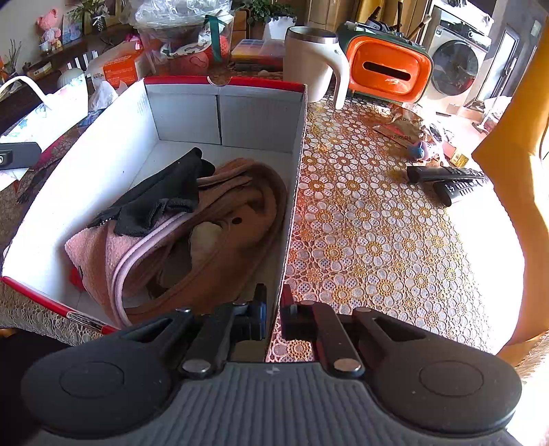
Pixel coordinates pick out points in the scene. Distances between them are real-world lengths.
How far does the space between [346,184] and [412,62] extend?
31.6cm

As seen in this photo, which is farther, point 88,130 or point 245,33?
point 245,33

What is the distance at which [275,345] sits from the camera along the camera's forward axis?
209 millimetres

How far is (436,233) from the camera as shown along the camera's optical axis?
28.4cm

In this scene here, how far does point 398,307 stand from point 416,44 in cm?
48.7

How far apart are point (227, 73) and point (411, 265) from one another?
510mm

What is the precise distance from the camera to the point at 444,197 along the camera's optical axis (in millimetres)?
307

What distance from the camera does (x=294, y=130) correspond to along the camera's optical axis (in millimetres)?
302

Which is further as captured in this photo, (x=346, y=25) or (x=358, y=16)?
(x=358, y=16)

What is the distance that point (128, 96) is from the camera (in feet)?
0.79

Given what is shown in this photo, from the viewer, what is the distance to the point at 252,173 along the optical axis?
25.5 cm

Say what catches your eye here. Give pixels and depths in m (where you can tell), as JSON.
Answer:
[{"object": "brown garment", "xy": [240, 206], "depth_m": 0.245}, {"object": "paper bag", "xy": [45, 117]}, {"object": "box", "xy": [103, 161], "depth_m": 0.230}, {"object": "black cloth", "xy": [161, 196], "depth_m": 0.204}, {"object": "pink towel", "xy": [100, 247], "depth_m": 0.163}]

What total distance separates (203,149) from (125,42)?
1.358ft

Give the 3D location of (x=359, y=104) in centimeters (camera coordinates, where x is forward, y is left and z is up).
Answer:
(44.1, -17.2, 24.3)

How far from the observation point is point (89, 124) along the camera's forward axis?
1.112ft

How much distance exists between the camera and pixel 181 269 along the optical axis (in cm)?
21.9

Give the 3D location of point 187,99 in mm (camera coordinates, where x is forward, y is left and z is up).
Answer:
(276, 104, 159)

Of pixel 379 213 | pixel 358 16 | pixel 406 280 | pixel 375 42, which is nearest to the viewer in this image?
pixel 406 280
